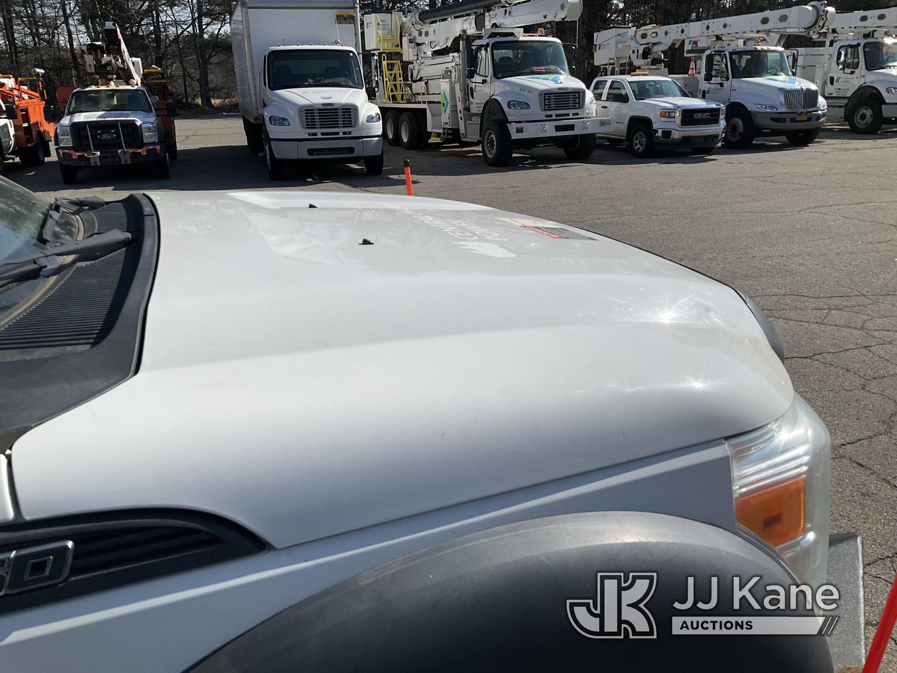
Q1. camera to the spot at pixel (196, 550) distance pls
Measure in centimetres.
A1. 188.8 centimetres.

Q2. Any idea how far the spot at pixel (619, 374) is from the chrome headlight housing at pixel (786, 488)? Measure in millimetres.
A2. It's about 386 millimetres.

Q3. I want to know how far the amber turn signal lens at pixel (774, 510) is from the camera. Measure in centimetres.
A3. Roughly 201.2 centimetres.

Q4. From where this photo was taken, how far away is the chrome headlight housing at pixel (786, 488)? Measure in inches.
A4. Roughly 79.5 inches.

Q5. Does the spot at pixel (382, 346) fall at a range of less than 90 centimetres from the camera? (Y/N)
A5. N

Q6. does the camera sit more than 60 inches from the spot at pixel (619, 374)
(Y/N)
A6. Y

